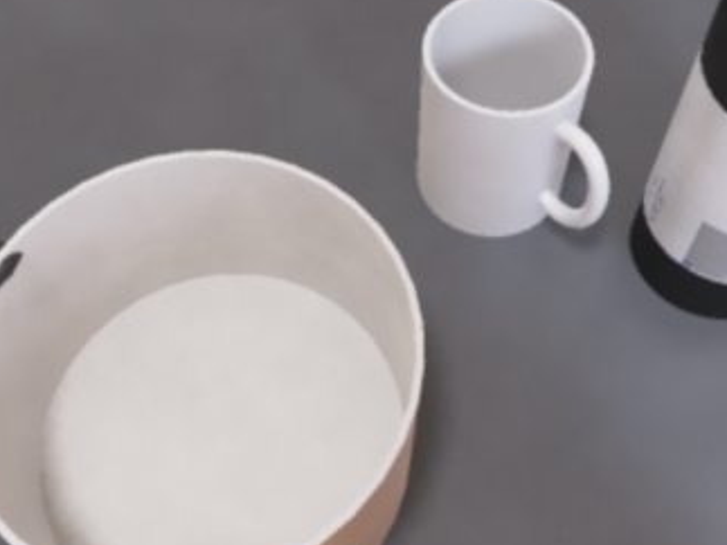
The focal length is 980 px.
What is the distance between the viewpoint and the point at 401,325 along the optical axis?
1.515ft

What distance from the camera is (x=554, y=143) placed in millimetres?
504

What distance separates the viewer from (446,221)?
0.575m

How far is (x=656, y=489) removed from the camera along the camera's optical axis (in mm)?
500

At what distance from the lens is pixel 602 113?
61.3cm

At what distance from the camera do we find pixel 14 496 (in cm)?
44.9

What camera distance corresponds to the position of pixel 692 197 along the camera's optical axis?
1.551 feet

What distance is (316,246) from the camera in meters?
0.506

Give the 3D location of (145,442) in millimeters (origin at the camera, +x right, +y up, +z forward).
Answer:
(-112, -86, 512)
